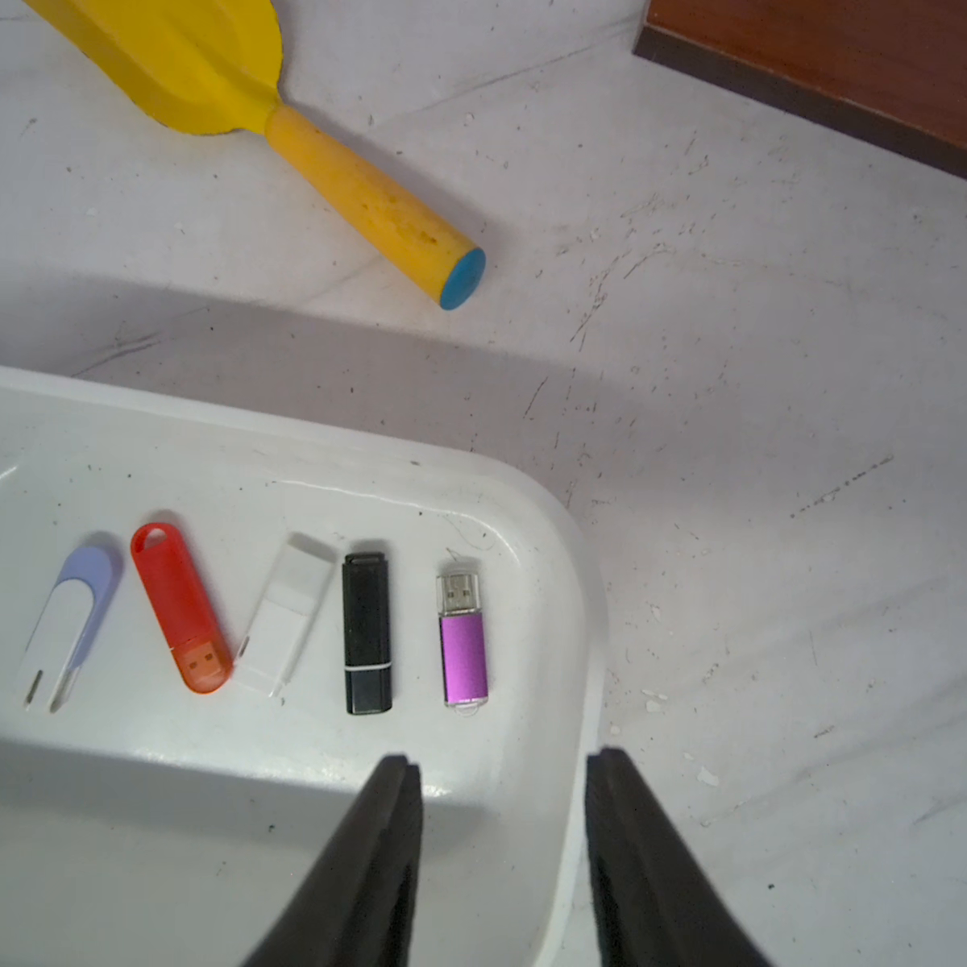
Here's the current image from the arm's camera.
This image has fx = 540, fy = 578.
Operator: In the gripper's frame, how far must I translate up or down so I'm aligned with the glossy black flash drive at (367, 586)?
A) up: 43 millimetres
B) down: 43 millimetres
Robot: B
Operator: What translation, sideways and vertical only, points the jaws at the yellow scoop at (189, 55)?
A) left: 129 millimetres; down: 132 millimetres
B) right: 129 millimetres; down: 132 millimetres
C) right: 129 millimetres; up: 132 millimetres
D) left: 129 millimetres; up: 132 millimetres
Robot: D
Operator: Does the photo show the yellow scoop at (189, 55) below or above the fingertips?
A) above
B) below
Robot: A
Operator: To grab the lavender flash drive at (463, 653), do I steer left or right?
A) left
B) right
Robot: A
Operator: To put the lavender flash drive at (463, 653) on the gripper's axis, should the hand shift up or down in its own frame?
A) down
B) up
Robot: A
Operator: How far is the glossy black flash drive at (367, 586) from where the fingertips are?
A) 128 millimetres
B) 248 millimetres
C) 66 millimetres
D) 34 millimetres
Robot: A
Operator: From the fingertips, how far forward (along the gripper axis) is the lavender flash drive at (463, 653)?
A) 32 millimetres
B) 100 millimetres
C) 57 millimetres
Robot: B
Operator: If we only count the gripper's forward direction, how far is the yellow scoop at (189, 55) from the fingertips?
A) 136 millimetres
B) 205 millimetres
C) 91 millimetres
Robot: B
